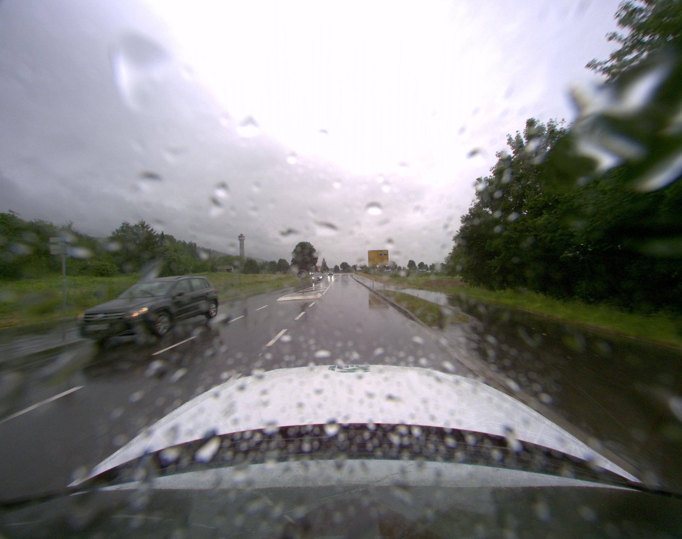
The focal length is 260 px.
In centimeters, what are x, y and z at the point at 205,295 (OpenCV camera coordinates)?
(-502, 99, 915)

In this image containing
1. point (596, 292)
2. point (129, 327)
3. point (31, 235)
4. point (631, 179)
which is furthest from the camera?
point (31, 235)

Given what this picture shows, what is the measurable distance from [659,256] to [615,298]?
402cm

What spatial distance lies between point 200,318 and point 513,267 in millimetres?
21737

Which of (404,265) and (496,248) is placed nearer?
(496,248)

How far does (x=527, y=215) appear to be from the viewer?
1490 centimetres

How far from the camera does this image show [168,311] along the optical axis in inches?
286

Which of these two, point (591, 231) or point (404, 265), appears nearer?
point (591, 231)

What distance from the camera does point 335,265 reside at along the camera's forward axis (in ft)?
151

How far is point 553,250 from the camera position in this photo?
17.0 m

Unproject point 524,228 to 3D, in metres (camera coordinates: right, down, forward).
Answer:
(11.20, -2.44, 16.02)

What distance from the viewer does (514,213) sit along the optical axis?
18117mm

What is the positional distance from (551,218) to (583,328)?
876 centimetres

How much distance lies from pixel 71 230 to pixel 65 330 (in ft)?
203

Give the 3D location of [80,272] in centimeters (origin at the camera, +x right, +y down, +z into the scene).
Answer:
(-5662, 92, 5456)

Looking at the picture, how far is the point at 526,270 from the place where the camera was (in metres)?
21.5

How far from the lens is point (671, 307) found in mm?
11477

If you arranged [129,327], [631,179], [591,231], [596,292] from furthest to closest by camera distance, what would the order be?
[596,292] → [591,231] → [631,179] → [129,327]

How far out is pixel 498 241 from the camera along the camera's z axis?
56.3ft

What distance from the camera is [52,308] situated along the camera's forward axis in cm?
1211

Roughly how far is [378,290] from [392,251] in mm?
29282

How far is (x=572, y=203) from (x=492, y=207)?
27.7ft

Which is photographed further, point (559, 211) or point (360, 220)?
point (360, 220)
